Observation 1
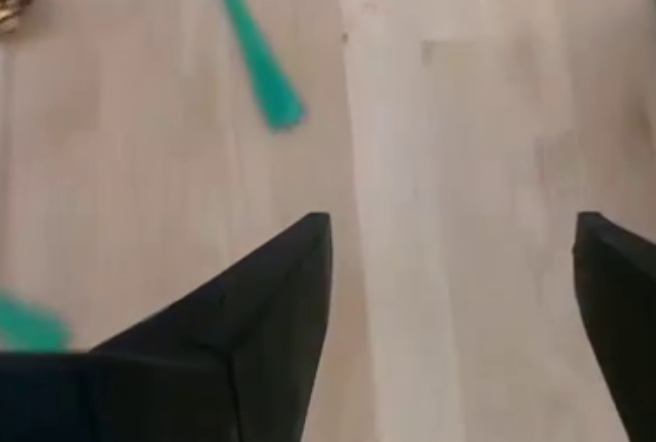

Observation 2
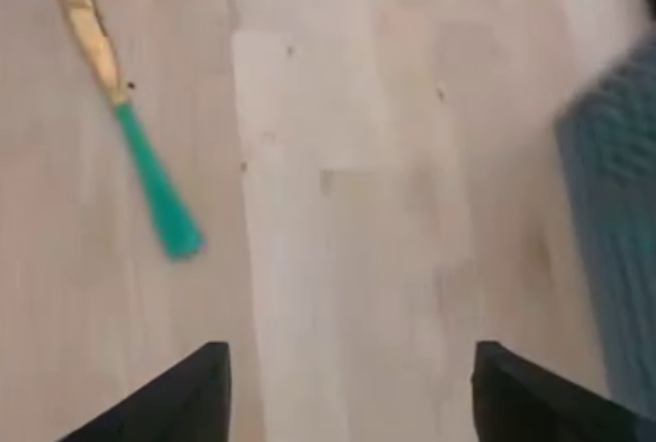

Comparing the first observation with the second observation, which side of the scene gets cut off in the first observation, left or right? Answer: right
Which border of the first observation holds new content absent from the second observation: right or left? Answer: left
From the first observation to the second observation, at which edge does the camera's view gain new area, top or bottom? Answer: top
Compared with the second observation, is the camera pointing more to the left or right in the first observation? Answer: left
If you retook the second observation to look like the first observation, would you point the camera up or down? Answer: down
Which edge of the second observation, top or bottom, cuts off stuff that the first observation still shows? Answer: bottom
